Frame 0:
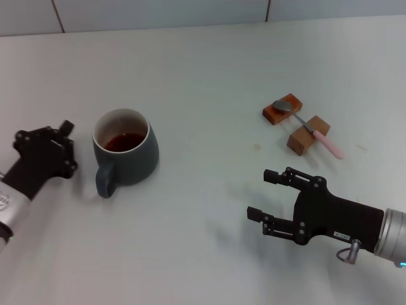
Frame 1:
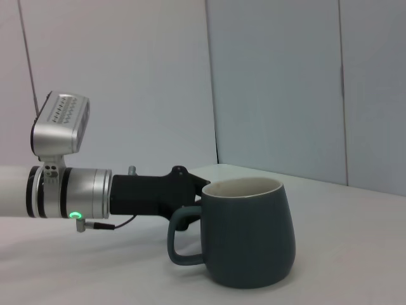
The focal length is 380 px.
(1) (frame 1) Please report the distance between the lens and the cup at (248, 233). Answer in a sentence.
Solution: It's about 35.7cm away.
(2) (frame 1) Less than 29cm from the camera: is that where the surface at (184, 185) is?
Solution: No.
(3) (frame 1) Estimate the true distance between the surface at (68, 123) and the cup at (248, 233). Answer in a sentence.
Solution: I'd say 21.1cm.
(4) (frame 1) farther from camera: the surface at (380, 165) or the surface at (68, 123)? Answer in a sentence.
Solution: It's the surface at (380, 165).
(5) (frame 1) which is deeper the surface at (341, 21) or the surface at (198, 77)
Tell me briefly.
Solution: The surface at (198, 77), by depth.
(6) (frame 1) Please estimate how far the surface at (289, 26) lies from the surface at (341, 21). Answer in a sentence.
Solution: It's about 11.4cm.
